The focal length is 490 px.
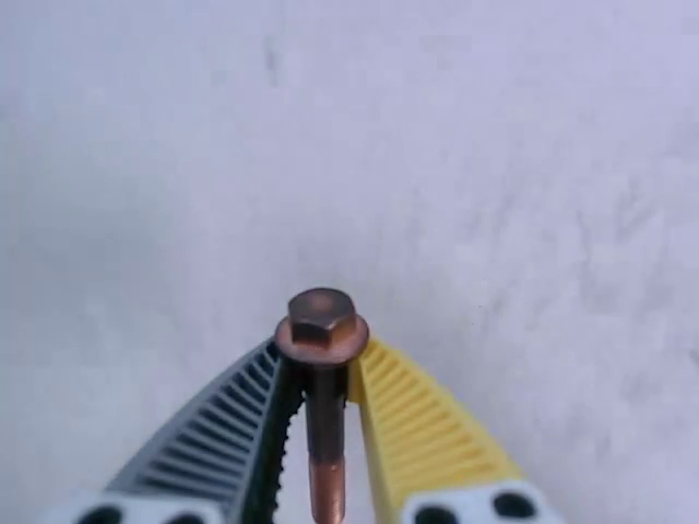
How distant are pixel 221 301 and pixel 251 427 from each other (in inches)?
5.99

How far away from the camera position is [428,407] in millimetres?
97

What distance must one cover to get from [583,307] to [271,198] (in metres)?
0.156

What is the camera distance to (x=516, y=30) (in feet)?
0.745

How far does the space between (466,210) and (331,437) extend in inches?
5.51

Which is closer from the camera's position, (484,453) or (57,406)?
(484,453)

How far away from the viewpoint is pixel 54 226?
0.242 m

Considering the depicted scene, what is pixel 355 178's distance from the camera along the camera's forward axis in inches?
9.21

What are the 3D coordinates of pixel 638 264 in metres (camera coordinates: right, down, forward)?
(0.133, 0.000, 0.229)

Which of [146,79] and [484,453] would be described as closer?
[484,453]

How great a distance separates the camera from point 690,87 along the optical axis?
0.737ft

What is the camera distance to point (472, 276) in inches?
9.18

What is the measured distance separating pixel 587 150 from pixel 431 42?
0.286ft

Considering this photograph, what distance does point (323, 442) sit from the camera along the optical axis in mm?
128

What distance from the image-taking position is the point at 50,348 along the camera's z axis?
9.63 inches

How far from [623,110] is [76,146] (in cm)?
25.8

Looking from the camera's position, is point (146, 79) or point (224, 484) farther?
point (146, 79)

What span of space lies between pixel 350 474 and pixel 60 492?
147 mm

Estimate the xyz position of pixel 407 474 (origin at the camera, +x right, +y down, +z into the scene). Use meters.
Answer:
(0.010, 0.035, 0.083)

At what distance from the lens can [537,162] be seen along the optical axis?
230 millimetres

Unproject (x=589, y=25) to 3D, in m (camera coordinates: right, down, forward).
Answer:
(0.109, -0.109, 0.225)
